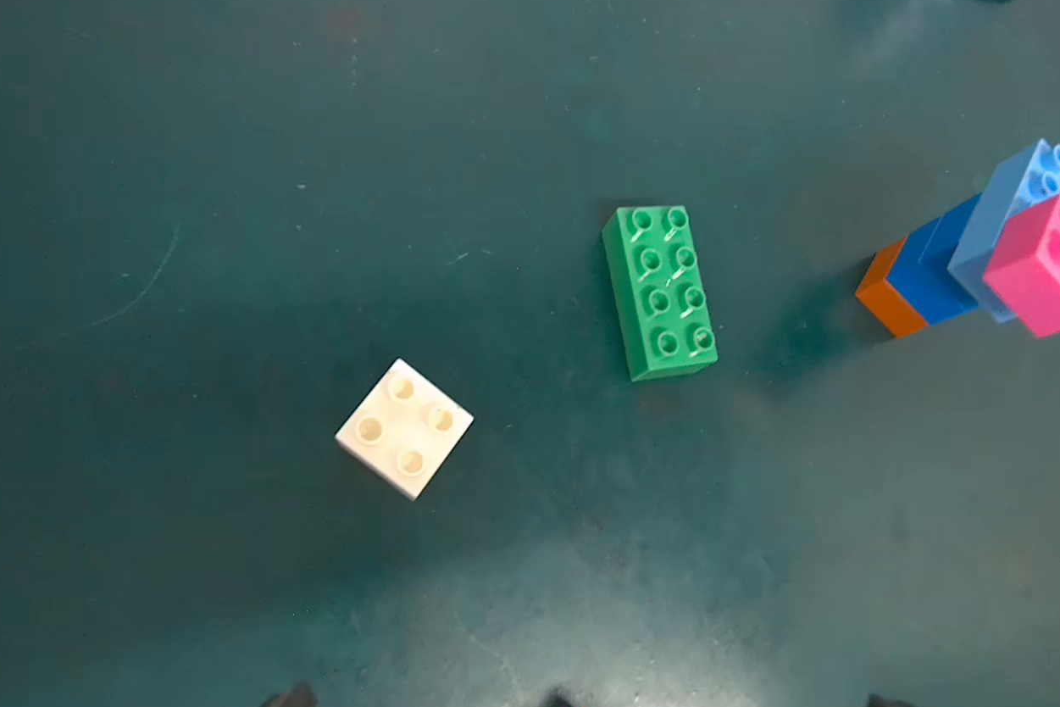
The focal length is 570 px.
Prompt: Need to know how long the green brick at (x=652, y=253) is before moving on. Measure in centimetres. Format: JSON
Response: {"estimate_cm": 6.4}

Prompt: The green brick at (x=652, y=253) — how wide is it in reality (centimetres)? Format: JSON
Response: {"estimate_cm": 3.4}

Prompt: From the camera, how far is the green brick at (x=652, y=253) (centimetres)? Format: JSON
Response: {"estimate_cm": 22.4}

